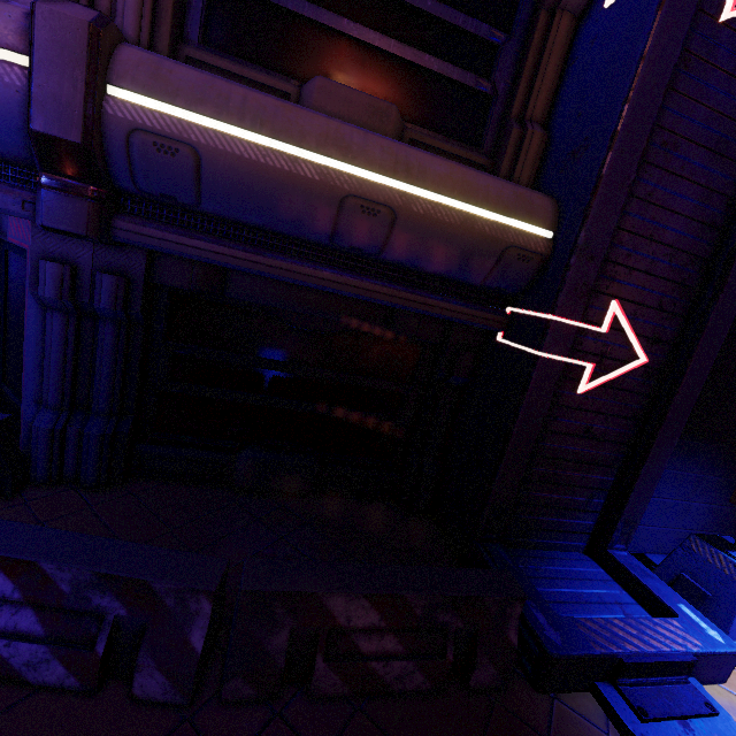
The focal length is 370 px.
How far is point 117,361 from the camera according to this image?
173 inches

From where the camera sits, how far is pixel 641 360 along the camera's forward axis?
14.5ft

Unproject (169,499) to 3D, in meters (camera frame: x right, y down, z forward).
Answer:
(-2.52, 1.67, 4.68)

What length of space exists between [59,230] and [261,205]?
70.6 inches

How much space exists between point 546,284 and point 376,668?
13.4 ft

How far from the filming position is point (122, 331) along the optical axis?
14.1 ft

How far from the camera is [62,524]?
3908mm

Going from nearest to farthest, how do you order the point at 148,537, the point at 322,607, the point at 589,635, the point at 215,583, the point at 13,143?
the point at 215,583 → the point at 322,607 → the point at 13,143 → the point at 589,635 → the point at 148,537

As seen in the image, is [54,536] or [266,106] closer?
[54,536]

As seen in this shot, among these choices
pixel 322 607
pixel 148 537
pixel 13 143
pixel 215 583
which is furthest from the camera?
pixel 148 537

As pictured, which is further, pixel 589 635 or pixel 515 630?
pixel 589 635

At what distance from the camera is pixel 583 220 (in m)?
3.84

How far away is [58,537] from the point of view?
2.71m

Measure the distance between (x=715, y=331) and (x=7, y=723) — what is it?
7463 millimetres

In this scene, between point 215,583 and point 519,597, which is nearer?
point 215,583

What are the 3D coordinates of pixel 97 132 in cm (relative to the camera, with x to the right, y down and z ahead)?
(-227, -197, 308)

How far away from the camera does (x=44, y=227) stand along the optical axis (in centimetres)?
328

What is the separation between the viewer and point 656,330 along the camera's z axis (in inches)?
182

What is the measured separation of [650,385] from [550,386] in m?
1.70

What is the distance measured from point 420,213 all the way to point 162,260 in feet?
9.81

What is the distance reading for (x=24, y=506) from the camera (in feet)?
13.2

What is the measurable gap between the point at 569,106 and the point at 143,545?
6.29 m

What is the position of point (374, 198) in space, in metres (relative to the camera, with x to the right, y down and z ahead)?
(0.06, -1.70, 3.70)
